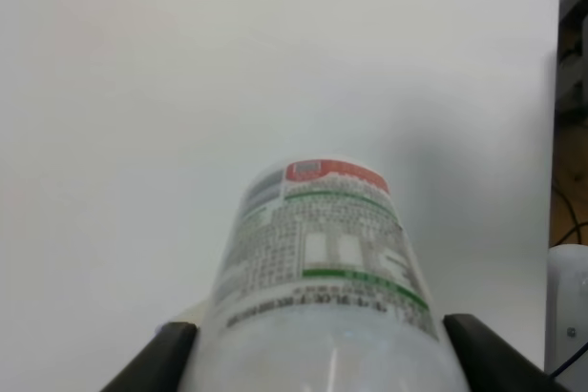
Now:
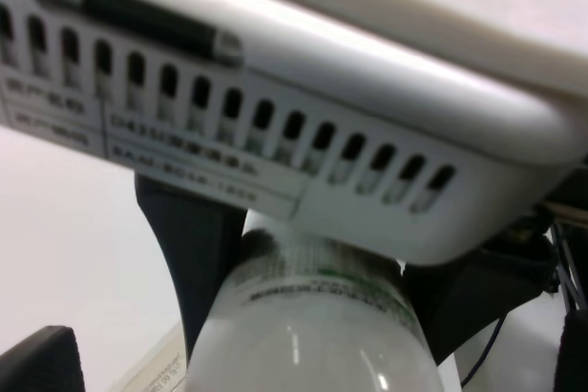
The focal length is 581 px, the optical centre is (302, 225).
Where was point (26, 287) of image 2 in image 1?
[141, 183]
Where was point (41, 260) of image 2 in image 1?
[160, 161]
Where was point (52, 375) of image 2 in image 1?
on the gripper
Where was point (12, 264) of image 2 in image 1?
[133, 157]
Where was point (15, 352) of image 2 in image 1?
on the gripper
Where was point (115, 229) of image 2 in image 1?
[235, 148]
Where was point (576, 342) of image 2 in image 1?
on the gripper
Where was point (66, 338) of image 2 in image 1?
on the gripper
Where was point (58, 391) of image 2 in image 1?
on the gripper
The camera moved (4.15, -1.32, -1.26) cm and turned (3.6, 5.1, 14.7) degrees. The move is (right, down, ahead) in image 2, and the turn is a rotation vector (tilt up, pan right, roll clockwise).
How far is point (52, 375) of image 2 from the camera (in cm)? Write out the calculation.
Match in image 1: it moves with the camera, so can't triangulate
Depth by eye ≈ 10.7 cm
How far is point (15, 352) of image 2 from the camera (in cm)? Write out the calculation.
Match in image 1: it moves with the camera, so can't triangulate
Depth by eye ≈ 10.4 cm
